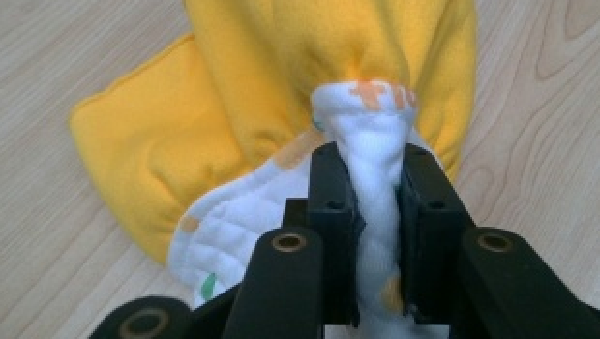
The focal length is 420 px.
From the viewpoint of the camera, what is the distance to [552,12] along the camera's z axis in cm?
19.9

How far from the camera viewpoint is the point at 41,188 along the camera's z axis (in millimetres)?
195

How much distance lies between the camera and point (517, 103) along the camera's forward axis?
0.189 meters

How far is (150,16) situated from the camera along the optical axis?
8.37 inches

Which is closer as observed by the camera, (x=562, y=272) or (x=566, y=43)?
(x=562, y=272)

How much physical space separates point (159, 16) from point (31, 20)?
0.065m

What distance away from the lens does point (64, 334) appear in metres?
0.179

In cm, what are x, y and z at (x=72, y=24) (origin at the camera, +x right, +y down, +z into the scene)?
(-11.4, -7.3, 21.5)

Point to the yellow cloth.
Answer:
(331,28)

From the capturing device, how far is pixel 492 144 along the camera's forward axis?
186 millimetres

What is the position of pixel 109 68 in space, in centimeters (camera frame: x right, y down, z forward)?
(-9.2, -4.9, 20.7)

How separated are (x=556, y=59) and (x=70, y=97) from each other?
0.234 meters

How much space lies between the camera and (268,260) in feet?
0.224

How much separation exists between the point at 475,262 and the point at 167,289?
0.145m

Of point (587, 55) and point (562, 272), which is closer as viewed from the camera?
point (562, 272)

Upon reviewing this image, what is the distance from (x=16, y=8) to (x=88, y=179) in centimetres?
10.3

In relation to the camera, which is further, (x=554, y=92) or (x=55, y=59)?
(x=55, y=59)

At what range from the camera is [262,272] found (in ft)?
0.215
